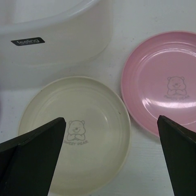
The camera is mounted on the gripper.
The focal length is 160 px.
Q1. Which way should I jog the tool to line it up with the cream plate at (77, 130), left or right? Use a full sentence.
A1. The cream plate at (77, 130) lies to the gripper's left.

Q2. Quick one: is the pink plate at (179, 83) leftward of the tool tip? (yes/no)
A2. no

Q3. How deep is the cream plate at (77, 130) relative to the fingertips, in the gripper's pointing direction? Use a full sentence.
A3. For the fingertips to be even with the cream plate at (77, 130), the arm must advance 64 millimeters.

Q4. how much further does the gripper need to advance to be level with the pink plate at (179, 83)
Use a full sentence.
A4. The pink plate at (179, 83) lies ahead of the gripper tips, along the gripper axis, by 129 millimeters.

